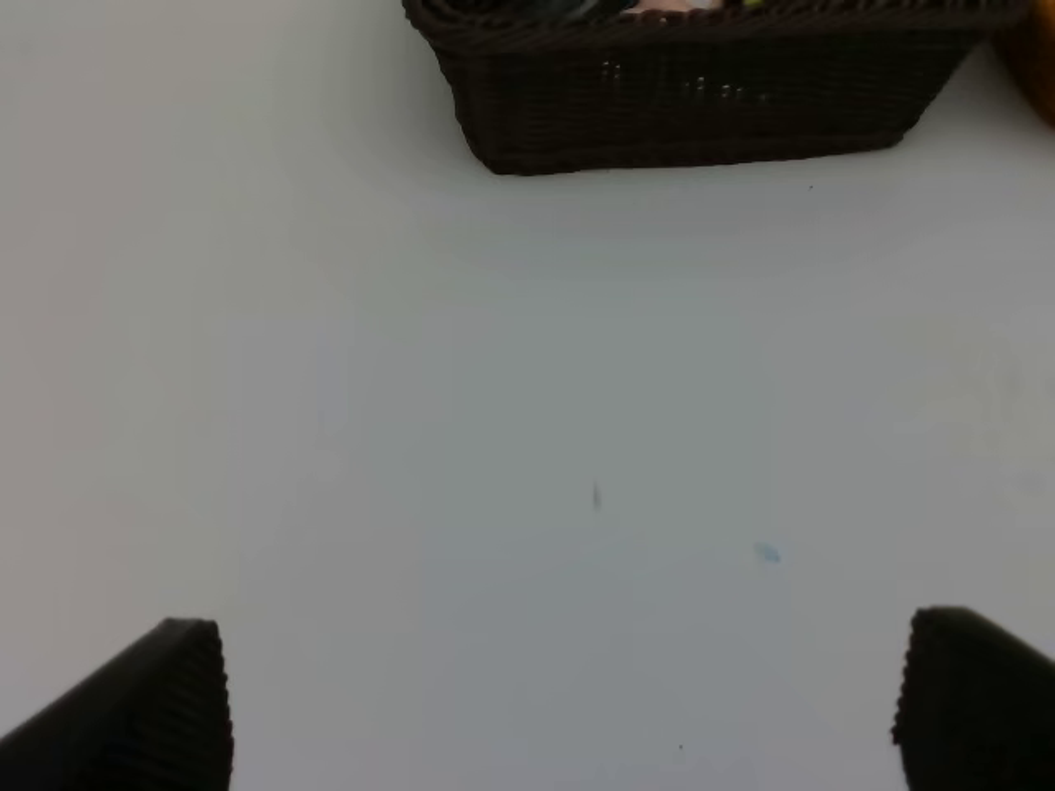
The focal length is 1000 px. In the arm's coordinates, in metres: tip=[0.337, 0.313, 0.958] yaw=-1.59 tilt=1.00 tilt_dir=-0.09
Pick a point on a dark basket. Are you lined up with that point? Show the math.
Dark basket: pixel (693, 101)
Where the gripper would land if it went straight down: below the picture
Offset right in the picture: about 0.096 m
Offset up in the picture: about 0.348 m
Picture right, in the arm's axes = (cos(yaw), sin(yaw)) = (cos(-1.59), sin(-1.59)) = (-0.019, -1.000)
Picture up, in the arm's axes = (-sin(yaw), cos(yaw)) = (1.000, -0.019)
Move = offset right * picture right + offset up * picture up = 0.096 * (-0.019, -1.000) + 0.348 * (1.000, -0.019) = (0.346, -0.103) m
Target = tip + move = (0.337, 0.313) + (0.346, -0.103) = (0.683, 0.210) m
Distance to move = sqrt(0.346^2 + (-0.103)^2) = 0.361 m
Lined up (within 0.02 m)? 0.361 >= 0.02, so no
